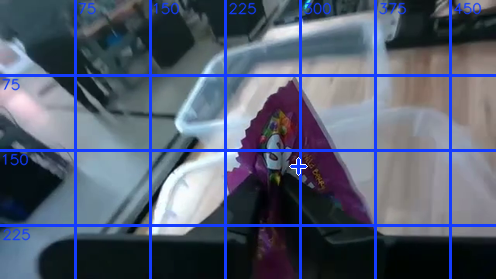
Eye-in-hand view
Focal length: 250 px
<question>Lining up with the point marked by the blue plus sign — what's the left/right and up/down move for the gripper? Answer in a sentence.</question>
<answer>It needs 1.0 cm right and 1.0 cm up.</answer>
